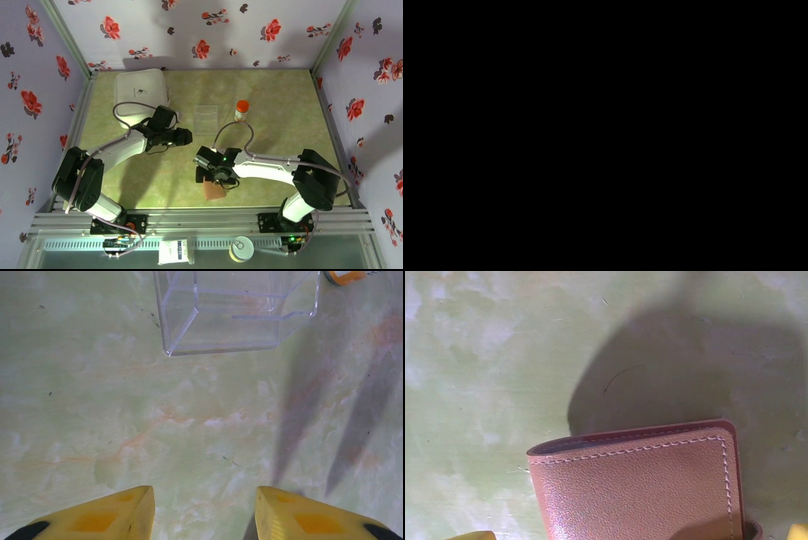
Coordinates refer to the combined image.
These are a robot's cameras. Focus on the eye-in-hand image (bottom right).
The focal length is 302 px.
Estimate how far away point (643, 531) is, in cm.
10.0
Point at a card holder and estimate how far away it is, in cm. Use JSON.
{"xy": [634, 502], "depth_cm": 9.8}
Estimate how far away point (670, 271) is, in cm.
10.3
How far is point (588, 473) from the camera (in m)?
0.097
